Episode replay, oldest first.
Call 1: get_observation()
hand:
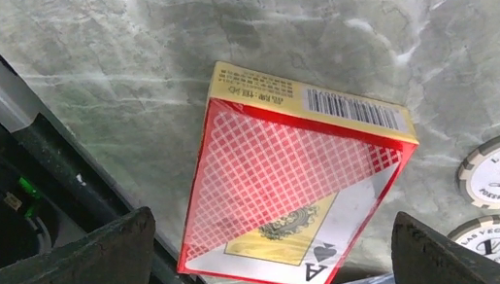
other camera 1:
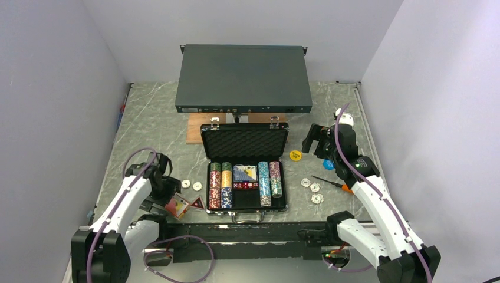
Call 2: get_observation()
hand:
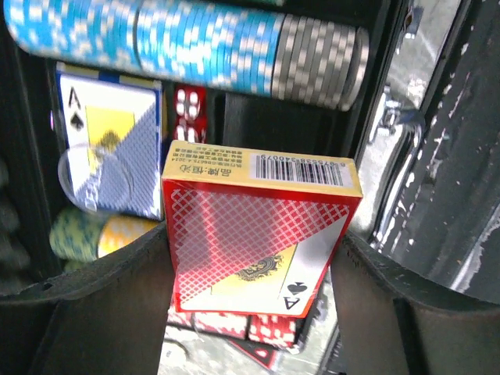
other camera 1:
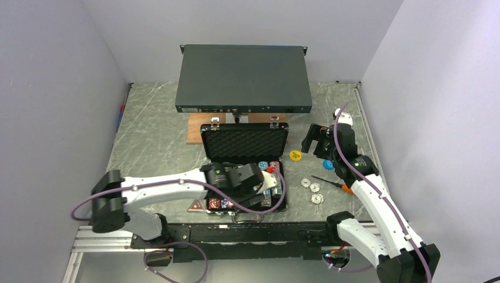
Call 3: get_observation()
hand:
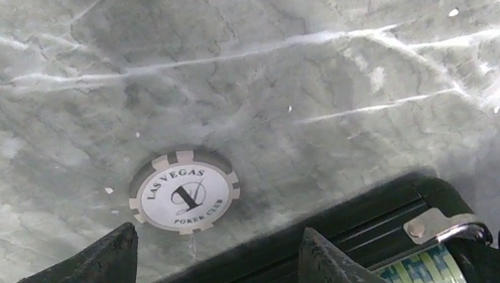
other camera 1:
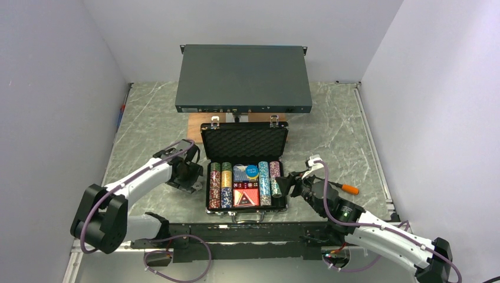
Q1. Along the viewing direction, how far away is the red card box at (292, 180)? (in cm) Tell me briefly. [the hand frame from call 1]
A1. Close to 13.8 cm.

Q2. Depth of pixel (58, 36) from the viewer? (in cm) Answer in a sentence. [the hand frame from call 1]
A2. That's 13.4 cm.

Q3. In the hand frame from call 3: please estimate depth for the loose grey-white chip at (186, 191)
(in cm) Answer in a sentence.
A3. The loose grey-white chip at (186, 191) sits about 15.8 cm away.

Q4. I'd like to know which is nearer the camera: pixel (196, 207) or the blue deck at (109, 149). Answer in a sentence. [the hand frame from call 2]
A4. Pretty sure it's pixel (196, 207).

